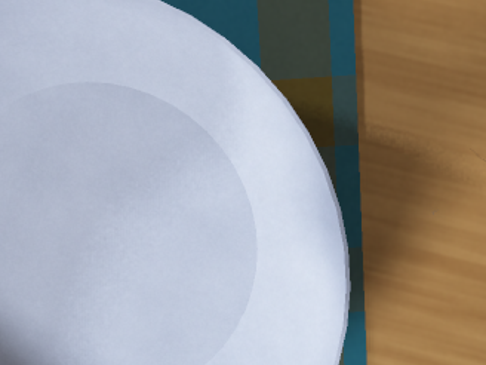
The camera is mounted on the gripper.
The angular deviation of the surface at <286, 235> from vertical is 54°.
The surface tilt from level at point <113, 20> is 51°.
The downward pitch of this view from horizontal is 79°.
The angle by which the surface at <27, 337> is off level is 0°.
